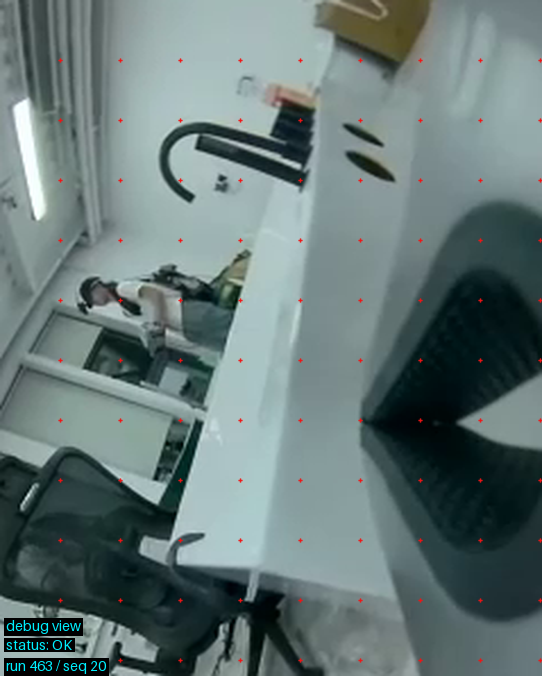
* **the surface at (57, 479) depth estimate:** 0.79 meters.
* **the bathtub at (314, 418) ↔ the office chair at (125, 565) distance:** 0.85 meters.
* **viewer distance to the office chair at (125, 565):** 0.74 meters.
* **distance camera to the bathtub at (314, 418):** 0.26 meters.
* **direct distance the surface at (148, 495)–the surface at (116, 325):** 2.06 meters.
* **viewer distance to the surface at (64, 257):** 3.70 meters.
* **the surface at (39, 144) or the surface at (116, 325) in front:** The surface at (39, 144).
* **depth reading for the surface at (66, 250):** 3.76 meters.
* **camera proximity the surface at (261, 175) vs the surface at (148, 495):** The surface at (148, 495).
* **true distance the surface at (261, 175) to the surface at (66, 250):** 2.41 meters.
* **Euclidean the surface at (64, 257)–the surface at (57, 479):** 3.72 meters.
